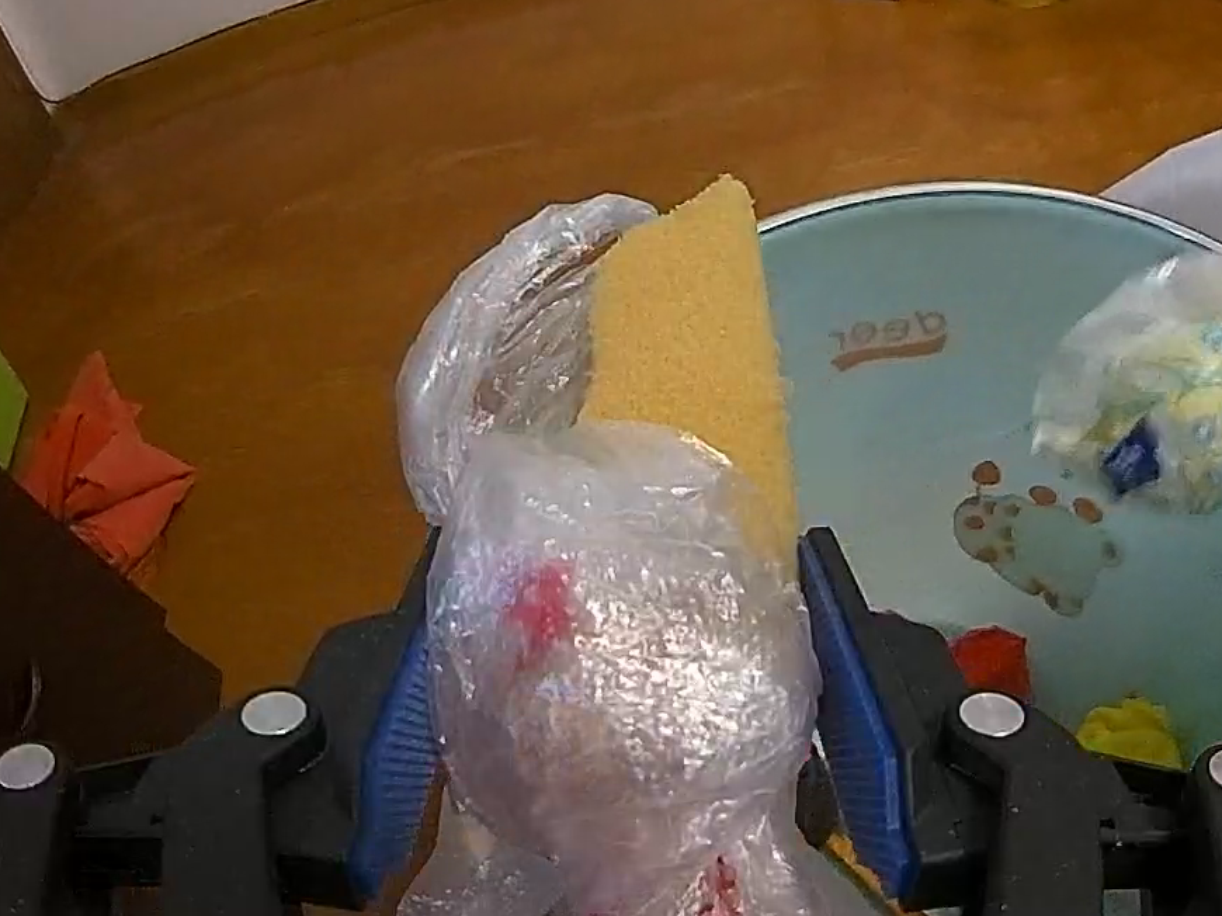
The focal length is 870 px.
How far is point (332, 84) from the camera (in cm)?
160.7
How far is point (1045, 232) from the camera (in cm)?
21.7
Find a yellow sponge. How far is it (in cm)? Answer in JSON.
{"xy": [679, 304], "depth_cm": 13.5}
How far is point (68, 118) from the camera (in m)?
1.809
